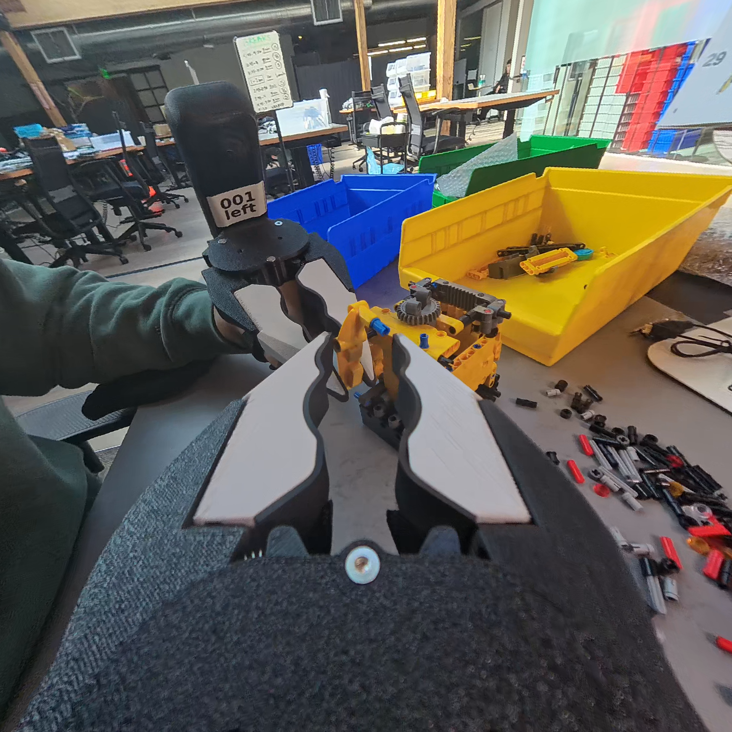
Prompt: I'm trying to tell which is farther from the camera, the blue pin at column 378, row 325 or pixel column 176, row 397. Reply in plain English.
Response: Farther: pixel column 176, row 397

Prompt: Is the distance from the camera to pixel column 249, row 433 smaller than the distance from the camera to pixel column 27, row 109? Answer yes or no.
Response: yes

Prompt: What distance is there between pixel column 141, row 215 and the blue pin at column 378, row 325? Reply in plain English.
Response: Roughly 476.3 cm.

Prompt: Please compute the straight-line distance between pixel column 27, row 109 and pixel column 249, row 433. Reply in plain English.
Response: Just about 815.4 cm.

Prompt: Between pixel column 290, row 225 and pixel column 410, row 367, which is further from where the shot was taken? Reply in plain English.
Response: Pixel column 290, row 225, by depth.

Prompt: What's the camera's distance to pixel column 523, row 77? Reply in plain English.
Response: 463.8 cm or so.

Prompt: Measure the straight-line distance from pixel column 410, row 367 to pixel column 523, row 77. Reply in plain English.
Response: It comes to 671.1 cm.

